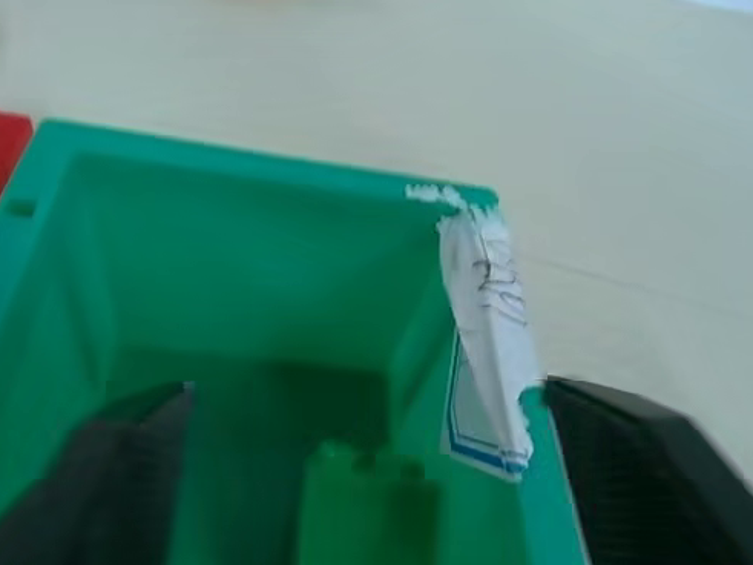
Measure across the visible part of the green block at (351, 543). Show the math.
Physical size ≈ 3.4 cm
Edges: (299, 541), (437, 548)
Size in pixels = √((437 − 299)² + (548 − 541)²) = 138 px
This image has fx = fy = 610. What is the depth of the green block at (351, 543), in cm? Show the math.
Distance = focal length × physical size ÷ size in pixels = 610 × 3.4 ÷ 138 = 15.0 cm
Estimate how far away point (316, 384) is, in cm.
20.4
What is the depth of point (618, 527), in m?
0.08
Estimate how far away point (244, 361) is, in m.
0.20
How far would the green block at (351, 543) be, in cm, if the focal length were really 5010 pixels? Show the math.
Distance = focal length × physical size ÷ size in pixels = 5010 × 3.4 ÷ 138 = 123.4 cm
